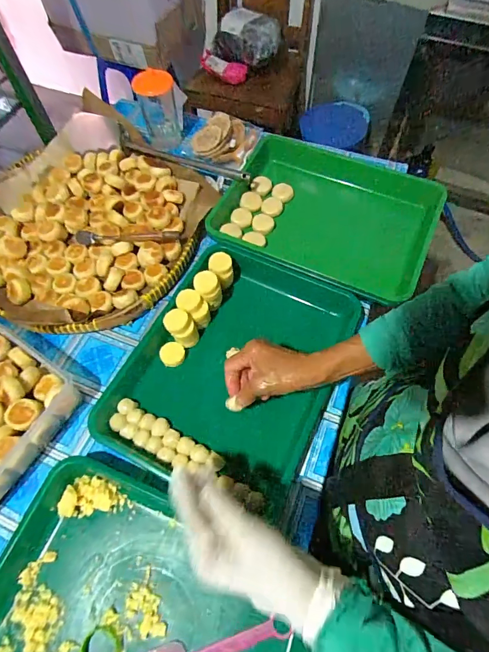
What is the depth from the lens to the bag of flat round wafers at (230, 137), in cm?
74.5
